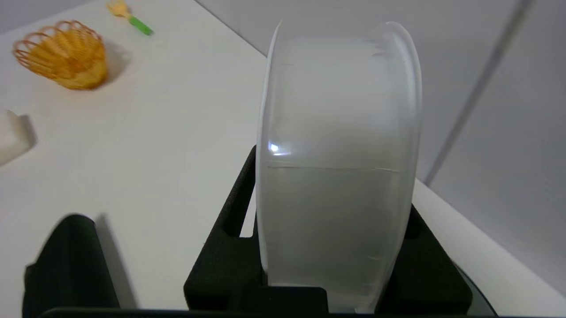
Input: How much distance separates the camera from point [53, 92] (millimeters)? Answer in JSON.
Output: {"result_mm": 451}
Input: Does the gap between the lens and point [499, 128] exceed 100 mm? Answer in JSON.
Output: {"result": true}
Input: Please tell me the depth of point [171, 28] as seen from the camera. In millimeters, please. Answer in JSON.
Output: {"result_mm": 580}
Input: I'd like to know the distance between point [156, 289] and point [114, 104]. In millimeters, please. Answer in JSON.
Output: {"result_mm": 301}
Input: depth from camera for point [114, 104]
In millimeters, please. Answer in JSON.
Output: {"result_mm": 436}
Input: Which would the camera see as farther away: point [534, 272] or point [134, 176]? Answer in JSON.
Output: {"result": "point [134, 176]"}
